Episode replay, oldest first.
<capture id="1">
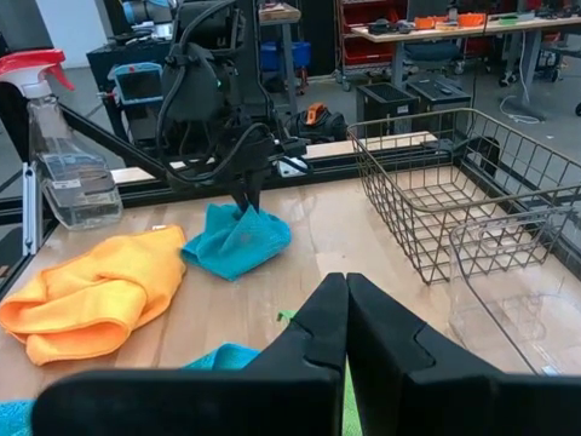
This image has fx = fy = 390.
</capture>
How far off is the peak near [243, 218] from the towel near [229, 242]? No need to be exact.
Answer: roughly 37mm
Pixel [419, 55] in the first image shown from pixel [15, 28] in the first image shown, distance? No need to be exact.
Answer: My estimate is 4147mm.
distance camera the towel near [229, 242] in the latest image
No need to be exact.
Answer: Approximately 521mm.
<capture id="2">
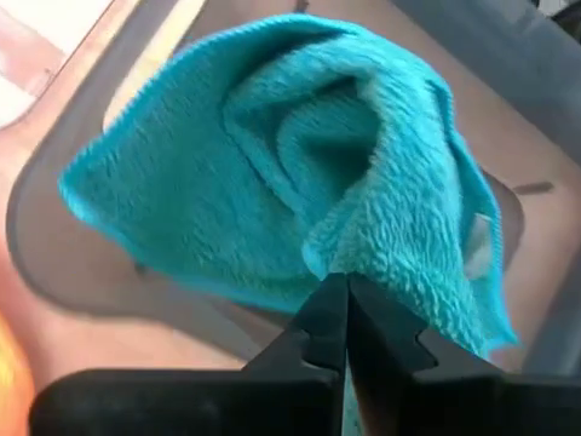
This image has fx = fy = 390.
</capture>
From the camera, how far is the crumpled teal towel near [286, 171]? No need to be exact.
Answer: Estimated at 137mm.
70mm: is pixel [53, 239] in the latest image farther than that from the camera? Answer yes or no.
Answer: yes
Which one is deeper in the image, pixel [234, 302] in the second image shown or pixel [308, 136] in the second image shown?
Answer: Farther: pixel [234, 302] in the second image shown
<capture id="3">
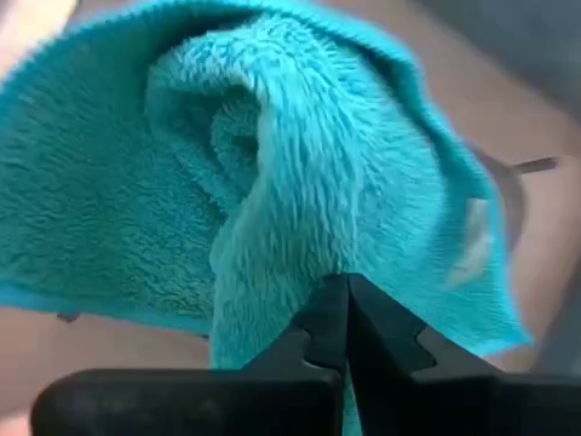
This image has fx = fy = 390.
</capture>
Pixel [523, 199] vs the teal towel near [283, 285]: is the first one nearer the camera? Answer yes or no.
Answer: no
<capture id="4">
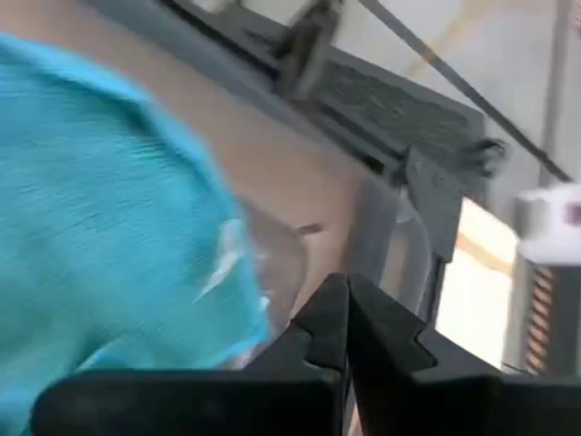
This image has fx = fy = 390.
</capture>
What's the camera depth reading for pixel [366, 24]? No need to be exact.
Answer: I'd say 1529mm.
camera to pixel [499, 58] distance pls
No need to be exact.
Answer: Roughly 2008mm.
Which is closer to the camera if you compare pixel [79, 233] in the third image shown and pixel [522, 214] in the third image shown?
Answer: Pixel [79, 233] in the third image shown sits closer.
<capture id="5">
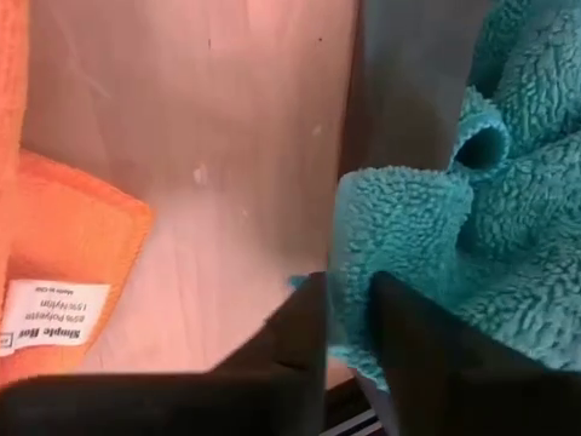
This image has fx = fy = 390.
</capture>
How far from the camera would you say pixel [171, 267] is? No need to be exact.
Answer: Close to 142mm.
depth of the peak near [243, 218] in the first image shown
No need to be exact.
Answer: Somewhere near 519mm.
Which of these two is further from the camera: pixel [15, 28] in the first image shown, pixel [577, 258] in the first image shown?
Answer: Pixel [15, 28] in the first image shown is further.
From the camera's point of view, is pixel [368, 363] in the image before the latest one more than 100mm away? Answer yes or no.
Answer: no
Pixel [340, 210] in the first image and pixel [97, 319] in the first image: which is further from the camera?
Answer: Pixel [340, 210] in the first image is further away.
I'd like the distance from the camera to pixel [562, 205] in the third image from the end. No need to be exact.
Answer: About 183mm.
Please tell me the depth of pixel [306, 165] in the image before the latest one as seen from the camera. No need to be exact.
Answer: It's roughly 240mm from the lens.
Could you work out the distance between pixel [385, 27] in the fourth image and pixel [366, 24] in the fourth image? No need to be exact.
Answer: It comes to 108mm.
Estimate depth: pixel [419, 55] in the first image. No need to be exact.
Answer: Close to 3413mm.
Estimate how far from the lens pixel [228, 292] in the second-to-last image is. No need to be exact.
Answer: It's 178mm away.
